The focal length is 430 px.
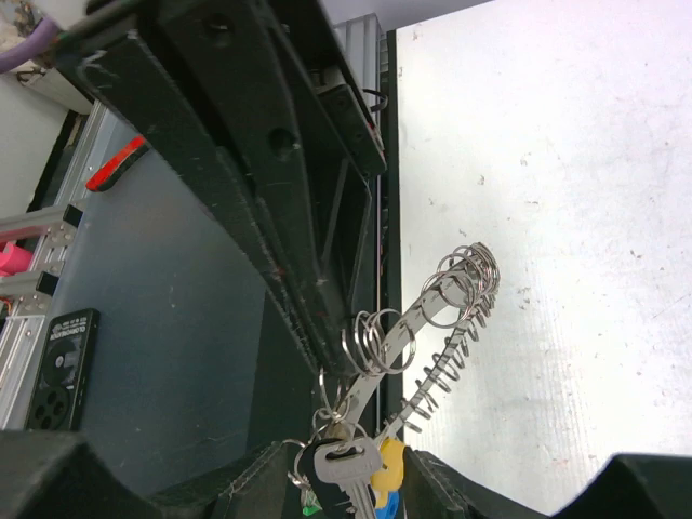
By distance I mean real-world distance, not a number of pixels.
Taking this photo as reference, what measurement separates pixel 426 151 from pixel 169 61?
16.68 inches

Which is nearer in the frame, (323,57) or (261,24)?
(261,24)

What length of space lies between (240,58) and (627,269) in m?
0.379

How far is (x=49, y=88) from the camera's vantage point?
7.046ft

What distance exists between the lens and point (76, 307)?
1.944ft

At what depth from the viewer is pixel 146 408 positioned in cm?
47.8

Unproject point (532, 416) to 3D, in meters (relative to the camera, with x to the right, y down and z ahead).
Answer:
(0.153, 0.129, 0.344)

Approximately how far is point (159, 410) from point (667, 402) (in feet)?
1.568

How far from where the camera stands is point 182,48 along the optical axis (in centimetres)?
10.3

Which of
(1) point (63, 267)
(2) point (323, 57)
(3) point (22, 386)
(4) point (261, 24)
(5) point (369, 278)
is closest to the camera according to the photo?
(4) point (261, 24)

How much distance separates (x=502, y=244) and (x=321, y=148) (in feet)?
1.031

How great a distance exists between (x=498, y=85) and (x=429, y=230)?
8.01 inches

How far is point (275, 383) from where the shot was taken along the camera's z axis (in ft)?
1.421

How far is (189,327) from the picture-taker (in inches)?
19.85

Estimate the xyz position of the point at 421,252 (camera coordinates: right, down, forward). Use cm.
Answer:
(8.1, -0.6, 44.5)

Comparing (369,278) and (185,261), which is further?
(185,261)

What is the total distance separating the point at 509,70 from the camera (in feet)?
1.655

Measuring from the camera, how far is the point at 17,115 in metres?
2.095

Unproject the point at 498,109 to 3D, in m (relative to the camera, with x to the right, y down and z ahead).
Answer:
(0.178, -0.170, 0.486)

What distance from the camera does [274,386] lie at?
0.432 meters

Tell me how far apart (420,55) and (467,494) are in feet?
1.929

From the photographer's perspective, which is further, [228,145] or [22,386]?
[22,386]

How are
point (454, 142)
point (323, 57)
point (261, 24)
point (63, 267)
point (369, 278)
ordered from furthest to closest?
point (63, 267) → point (454, 142) → point (369, 278) → point (323, 57) → point (261, 24)
